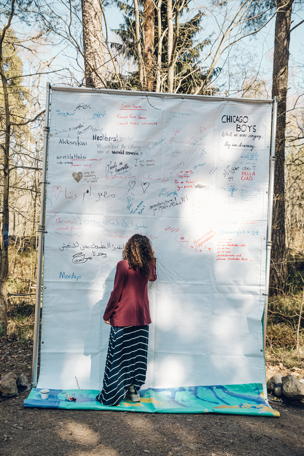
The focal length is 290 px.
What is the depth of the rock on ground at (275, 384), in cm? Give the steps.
Edge pixels: (276, 373), (277, 395)
Actual size ≈ 23.9 cm
Apparent size = √((277 − 276)² + (395 − 373)²) = 22 px
Distance = focal length × actual size ÷ apparent size = 290 × 23.9 ÷ 22 = 315.0 cm
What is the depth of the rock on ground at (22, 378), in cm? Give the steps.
Edge pixels: (22, 372), (22, 386)
Actual size ≈ 14.1 cm
Apparent size = 386 − 372 = 14 px
Distance = focal length × actual size ÷ apparent size = 290 × 14.1 ÷ 14 = 292.1 cm
